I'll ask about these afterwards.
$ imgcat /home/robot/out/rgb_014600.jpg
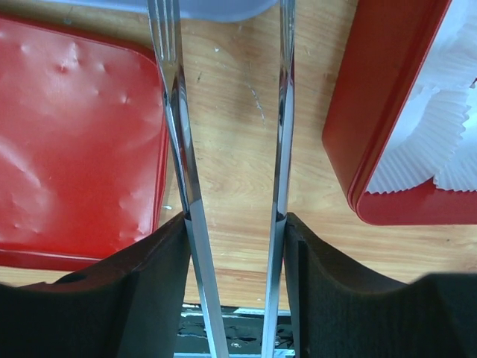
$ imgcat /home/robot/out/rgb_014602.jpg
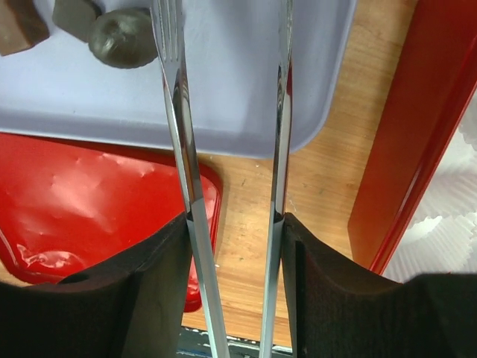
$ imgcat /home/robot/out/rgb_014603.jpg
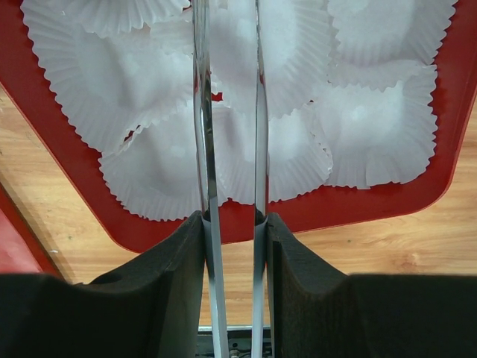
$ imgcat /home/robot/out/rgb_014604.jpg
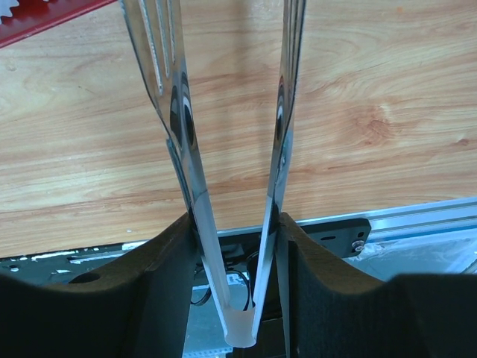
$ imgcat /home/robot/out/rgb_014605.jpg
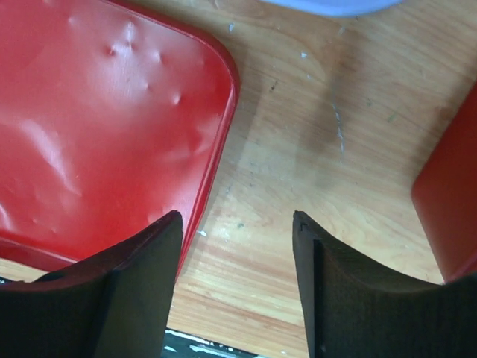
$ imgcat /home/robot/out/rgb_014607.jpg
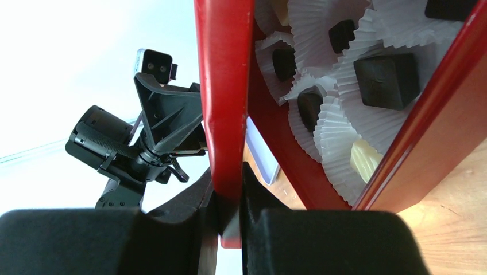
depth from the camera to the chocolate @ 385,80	0.13 m
